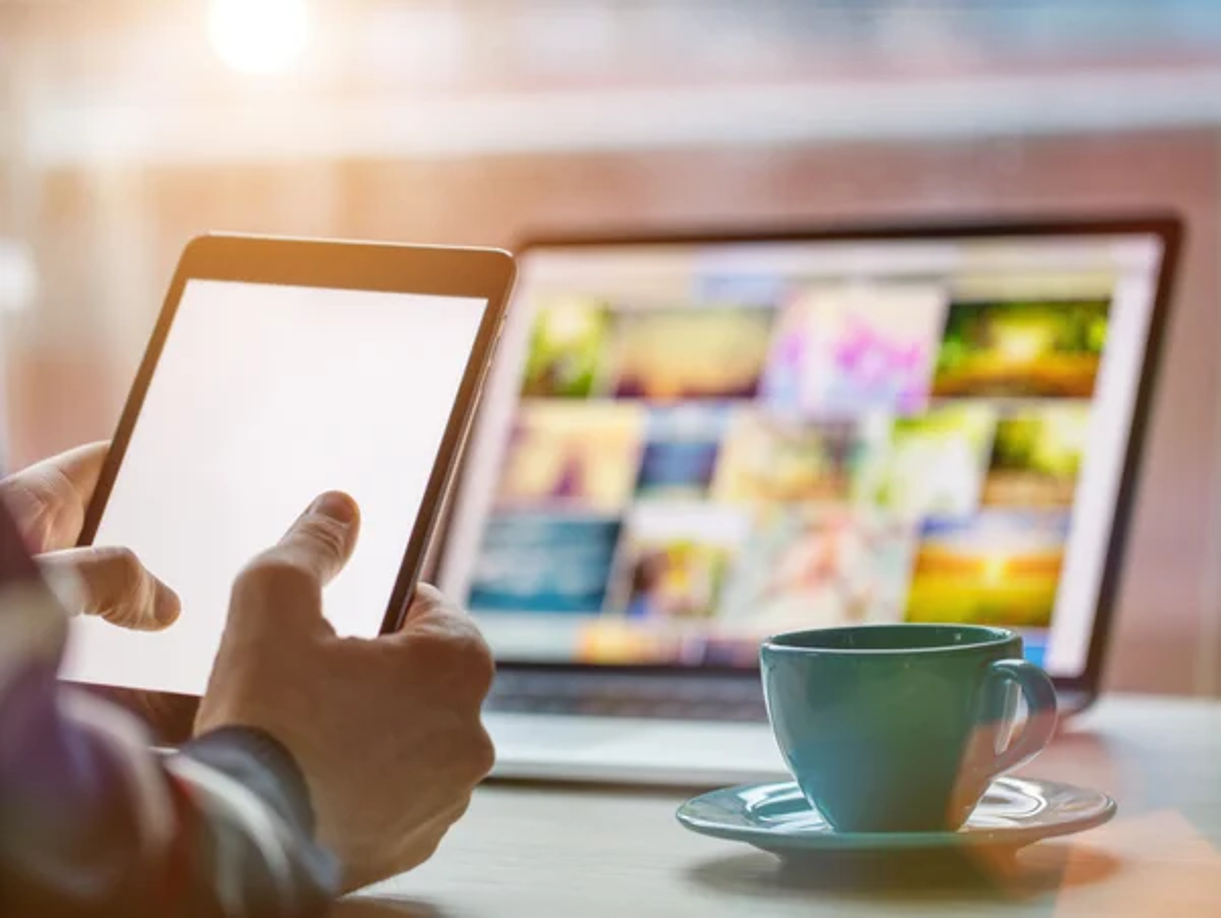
What's the distance from my viewpoint to the tablet? [cm] Just the number.
=> 90.4
What's the distance from my viewpoint to the teal cup at pixel x=902, y=719? [cm] Just the number.
=> 79.7
What's the distance from my viewpoint to the laptop keyboard? [cm] Just the number.
=> 113.1
What's the distance from my viewpoint to the spot at pixel x=874, y=593? [cm] Just the number.
=> 112.3
What's the distance from my viewpoint to the laptop? [cm] Just the number.
=> 115.9
What's the distance from my viewpoint to the spot at pixel x=623, y=290? [cm] Just the number.
=> 123.0
Say the depth of the spot at pixel x=556, y=404. [cm] Just the number.
=> 120.5
Give me the depth of the spot at pixel x=123, y=522. [cm] Just the number.
=> 90.9
